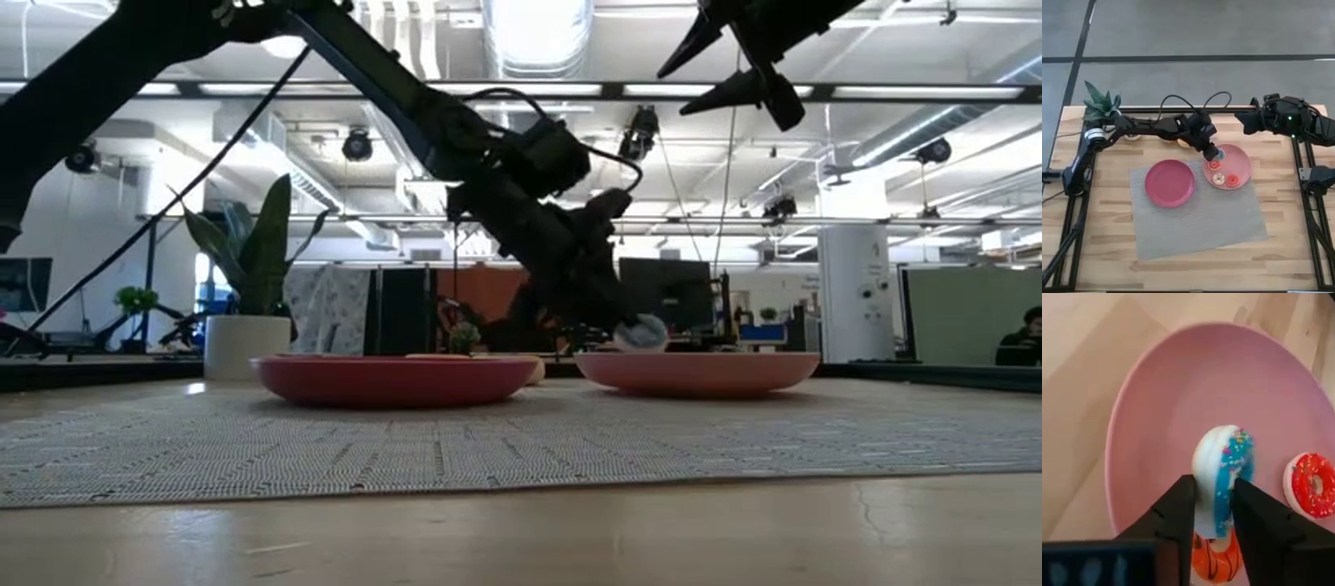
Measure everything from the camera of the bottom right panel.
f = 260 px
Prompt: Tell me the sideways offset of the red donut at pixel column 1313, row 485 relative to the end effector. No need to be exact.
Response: Right by 8 centimeters

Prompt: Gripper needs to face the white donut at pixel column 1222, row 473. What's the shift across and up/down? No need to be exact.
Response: Right by 0 centimeters, then up by 1 centimeter

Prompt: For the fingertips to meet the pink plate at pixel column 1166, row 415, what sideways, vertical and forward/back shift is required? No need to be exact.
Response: Left by 3 centimeters, then up by 2 centimeters, then forward by 5 centimeters

